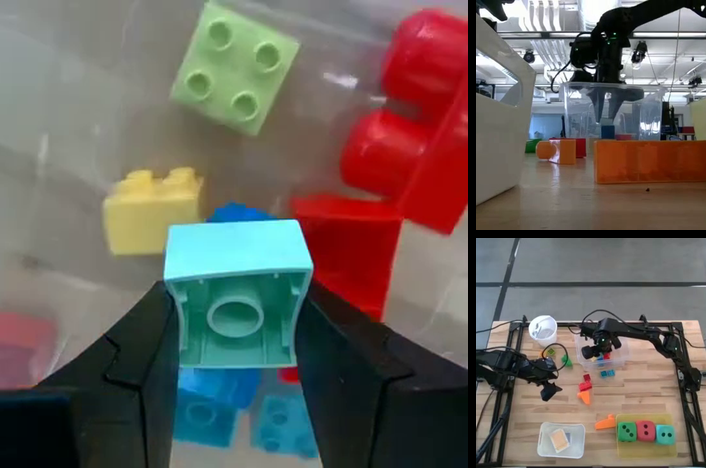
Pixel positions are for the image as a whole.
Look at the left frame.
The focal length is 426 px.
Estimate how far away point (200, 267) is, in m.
0.094
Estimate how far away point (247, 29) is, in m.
0.126
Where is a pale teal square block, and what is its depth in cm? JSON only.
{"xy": [238, 293], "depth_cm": 9.5}
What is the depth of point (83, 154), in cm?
17.0
